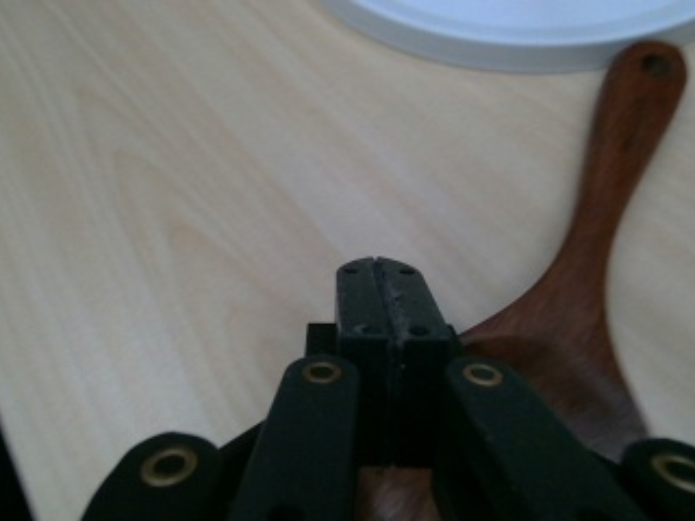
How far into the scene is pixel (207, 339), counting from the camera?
It's about 13.6 cm away.
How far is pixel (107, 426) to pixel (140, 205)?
Just about 7.3 cm.
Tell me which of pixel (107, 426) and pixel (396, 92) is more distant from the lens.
Pixel (396, 92) is more distant.
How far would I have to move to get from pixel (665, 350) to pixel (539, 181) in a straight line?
Roughly 6.0 cm in a straight line.
